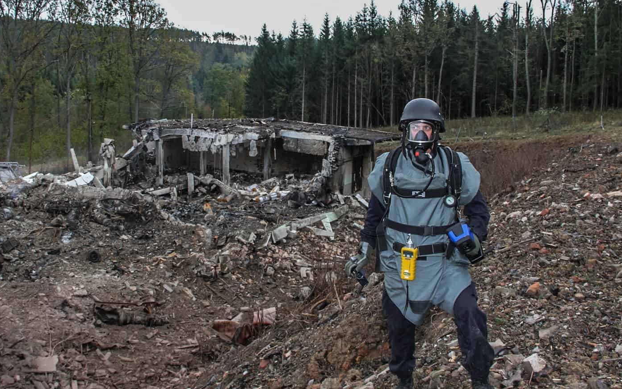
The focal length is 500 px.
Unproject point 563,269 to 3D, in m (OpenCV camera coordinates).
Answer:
(2.36, 0.70, 4.77)

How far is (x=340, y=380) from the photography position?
375 cm

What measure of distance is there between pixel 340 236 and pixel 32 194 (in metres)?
7.60

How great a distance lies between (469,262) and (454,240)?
201 millimetres

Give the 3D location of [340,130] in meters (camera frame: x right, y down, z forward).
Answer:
(0.97, -2.13, 16.42)

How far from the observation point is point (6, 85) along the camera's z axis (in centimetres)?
2302

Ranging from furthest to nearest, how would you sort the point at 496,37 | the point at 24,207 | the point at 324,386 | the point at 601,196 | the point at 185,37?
the point at 496,37 → the point at 185,37 → the point at 24,207 → the point at 601,196 → the point at 324,386

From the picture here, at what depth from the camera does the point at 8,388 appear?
4852 millimetres

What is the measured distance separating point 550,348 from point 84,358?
15.6ft

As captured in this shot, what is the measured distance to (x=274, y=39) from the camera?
2026 inches

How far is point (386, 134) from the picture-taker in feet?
51.5

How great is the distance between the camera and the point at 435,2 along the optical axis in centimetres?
2927

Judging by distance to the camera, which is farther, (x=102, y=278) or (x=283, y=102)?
(x=283, y=102)

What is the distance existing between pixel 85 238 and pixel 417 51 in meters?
25.6

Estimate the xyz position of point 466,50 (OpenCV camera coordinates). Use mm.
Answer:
(11013, -10282, 35405)

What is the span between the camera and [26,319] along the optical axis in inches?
236

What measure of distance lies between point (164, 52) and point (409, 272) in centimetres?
2763

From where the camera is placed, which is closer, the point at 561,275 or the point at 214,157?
the point at 561,275

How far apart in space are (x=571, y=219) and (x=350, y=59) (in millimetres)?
34197

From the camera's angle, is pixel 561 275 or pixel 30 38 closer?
pixel 561 275

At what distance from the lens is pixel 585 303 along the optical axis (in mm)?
4029

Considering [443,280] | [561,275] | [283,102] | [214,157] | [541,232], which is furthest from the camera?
[283,102]

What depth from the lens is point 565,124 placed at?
72.2ft
